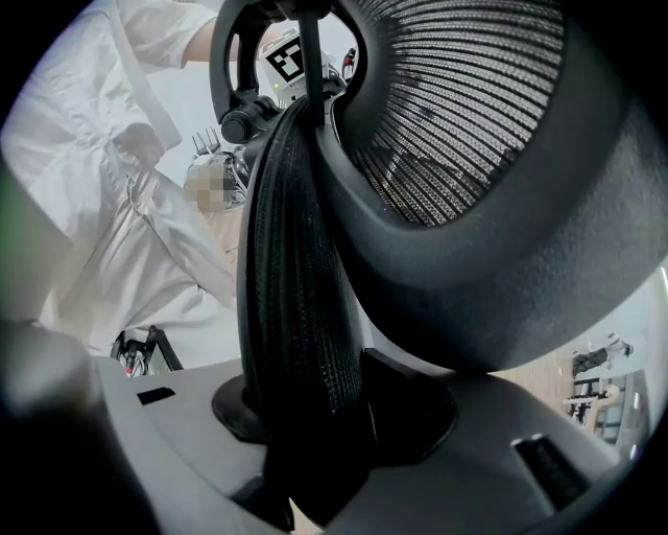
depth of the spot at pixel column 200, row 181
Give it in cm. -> Its depth is about 98.9 cm.
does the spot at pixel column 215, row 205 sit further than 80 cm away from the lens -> yep
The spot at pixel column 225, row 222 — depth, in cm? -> Estimated at 112.2 cm.
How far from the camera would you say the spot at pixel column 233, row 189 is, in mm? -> Close to 1096 mm.
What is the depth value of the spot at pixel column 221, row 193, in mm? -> Close to 1096 mm.
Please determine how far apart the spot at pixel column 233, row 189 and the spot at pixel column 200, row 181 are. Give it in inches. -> That's roughly 12.4 in.
